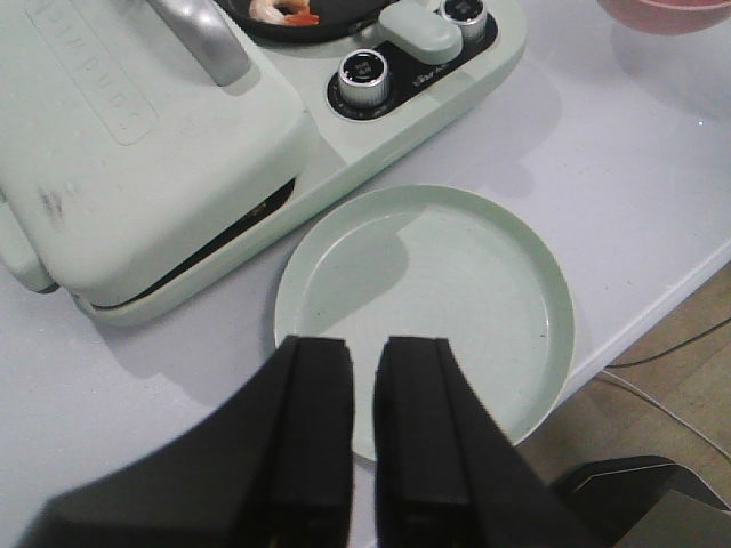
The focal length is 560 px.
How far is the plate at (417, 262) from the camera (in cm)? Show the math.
Physical size ~ 18.5 cm
Edges: (275, 334), (571, 302)
Size in the image = sqrt((571 - 275)**2 + (334 - 302)**2) = 298 px
Depth = focal length * physical size / size in the image = 560 * 18.5 / 298 = 34.8 cm
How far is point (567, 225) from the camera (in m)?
0.391
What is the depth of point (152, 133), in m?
0.304
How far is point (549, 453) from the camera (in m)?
1.094
